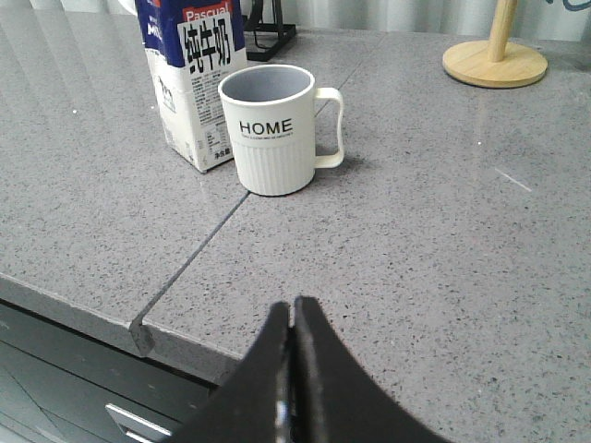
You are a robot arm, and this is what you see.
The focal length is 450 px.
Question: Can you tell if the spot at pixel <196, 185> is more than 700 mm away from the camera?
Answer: no

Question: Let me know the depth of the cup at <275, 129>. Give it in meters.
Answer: Around 0.375 m.

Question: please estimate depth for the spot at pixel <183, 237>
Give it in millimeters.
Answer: The depth is 390 mm.

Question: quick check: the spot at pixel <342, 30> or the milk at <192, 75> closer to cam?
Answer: The milk at <192, 75> is the nearer one.

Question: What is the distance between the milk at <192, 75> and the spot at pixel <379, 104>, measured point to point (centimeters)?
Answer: About 24.5 cm.

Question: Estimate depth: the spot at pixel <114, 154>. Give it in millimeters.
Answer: The spot at pixel <114, 154> sits about 509 mm away.

